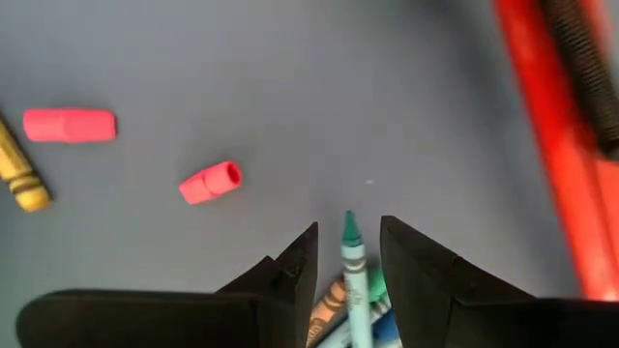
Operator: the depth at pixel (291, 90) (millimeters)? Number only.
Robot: 116
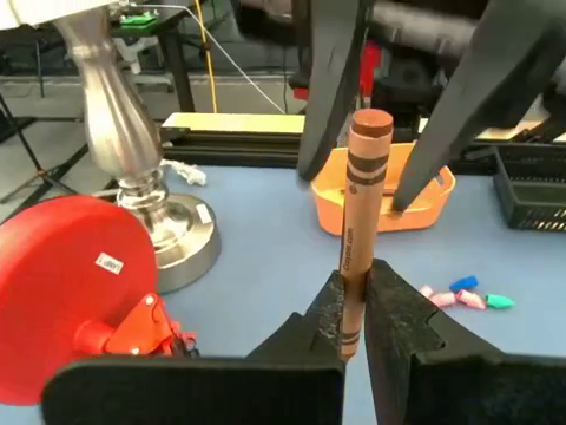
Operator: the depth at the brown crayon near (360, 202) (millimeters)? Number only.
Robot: 86
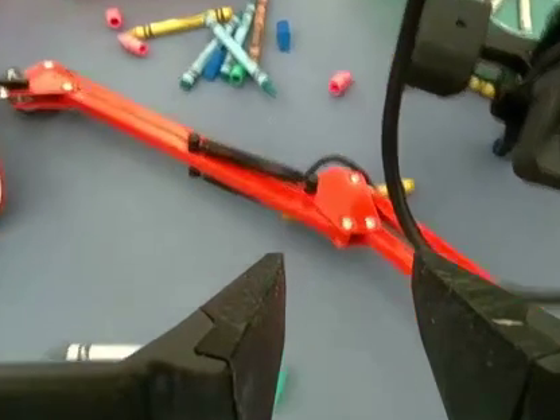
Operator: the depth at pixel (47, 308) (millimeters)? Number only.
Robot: 270
